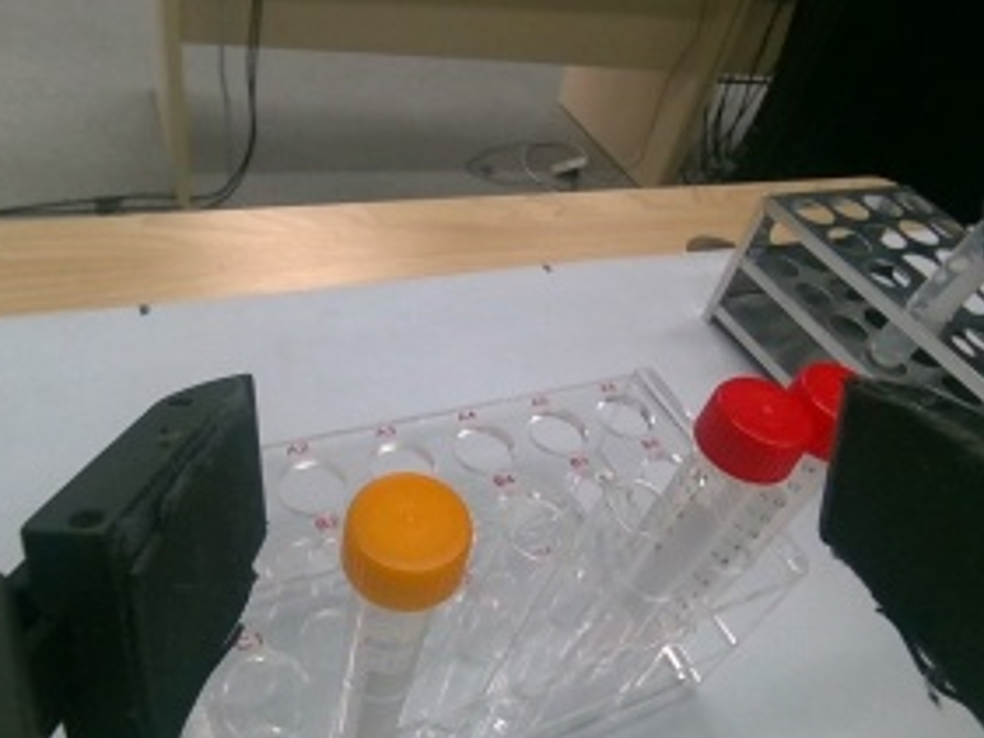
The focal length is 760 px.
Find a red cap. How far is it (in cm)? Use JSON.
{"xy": [751, 431], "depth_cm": 14.5}
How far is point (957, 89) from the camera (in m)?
1.162
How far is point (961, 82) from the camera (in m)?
1.157
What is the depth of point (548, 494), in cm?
19.9
